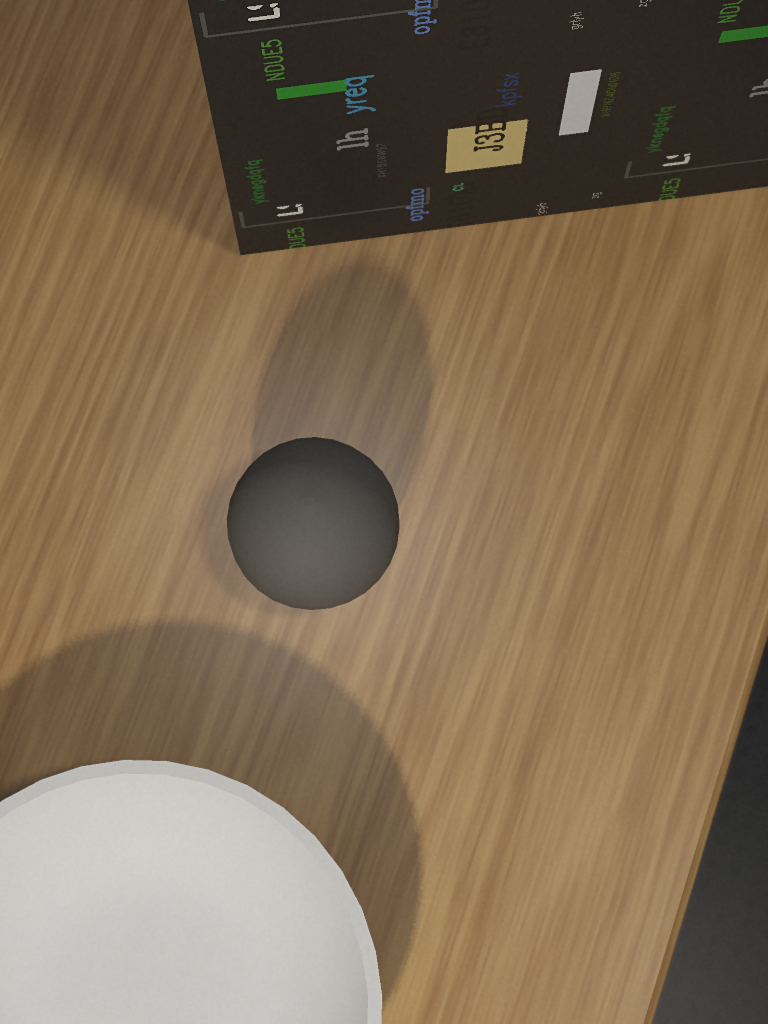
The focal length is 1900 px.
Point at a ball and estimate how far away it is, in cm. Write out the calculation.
Pixel: (313, 523)
Edge pixels: (252, 584), (374, 463)
Size in the image = sqrt((374 - 252)^2 + (584 - 463)^2) = 172 px
Physical size ≈ 3.9 cm
Depth = focal length * physical size / size in the image = 1900 * 3.9 / 172 = 43.1 cm
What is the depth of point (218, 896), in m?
0.433
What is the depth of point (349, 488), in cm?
42.3
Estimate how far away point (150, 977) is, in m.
0.429
